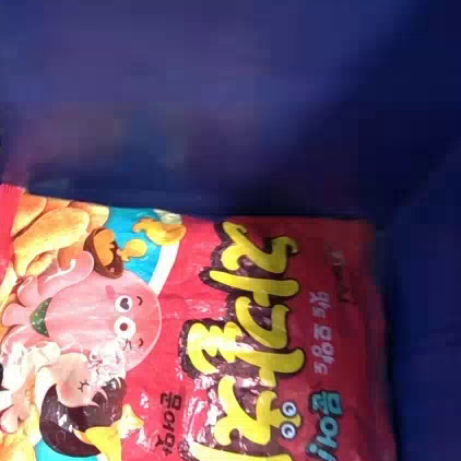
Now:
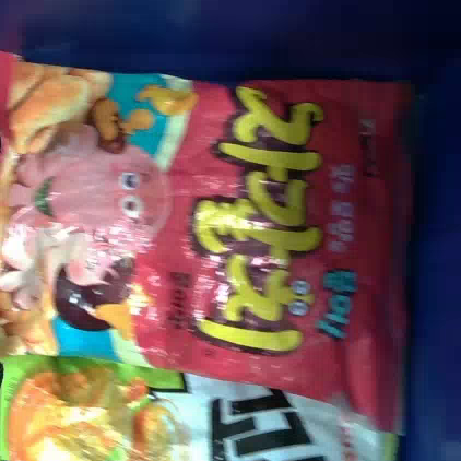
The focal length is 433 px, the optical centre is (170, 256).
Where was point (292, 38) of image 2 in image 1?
[268, 184]
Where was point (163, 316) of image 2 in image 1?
[153, 440]
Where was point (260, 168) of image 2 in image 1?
[245, 294]
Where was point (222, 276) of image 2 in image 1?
[212, 398]
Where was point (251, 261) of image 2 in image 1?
[240, 382]
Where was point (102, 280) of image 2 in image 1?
[92, 401]
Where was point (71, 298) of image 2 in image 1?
[59, 421]
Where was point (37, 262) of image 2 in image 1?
[28, 382]
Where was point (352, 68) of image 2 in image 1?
[320, 208]
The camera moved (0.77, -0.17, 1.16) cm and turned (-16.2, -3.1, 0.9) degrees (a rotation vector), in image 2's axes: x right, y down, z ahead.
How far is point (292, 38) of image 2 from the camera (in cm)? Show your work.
In image 1: (268, 184)
Lens distortion: small
Without the rotation = (268, 184) rotated by (16.2, 3.1, -0.9) degrees = (301, 44)
Shift in x = 301 - 292 = 9 px, too small to triangulate
Depth by eye ≈ 21.0 cm
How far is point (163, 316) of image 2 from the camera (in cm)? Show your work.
In image 1: (153, 440)
Lens distortion: small
Without the rotation = (153, 440) rotated by (16.2, 3.1, -0.9) degrees = (179, 308)
Shift in x = 179 - 163 = 16 px
Pixels from centre = 179 - 170 = 9 px
Depth = (focal length * move right - pixels from centre * move ahead) / shift = (433 * 0.77 - 9 * 1.16) / 16 = (333.41 - 10.44) / 16 = 322.97 / 16 = 20.2 cm
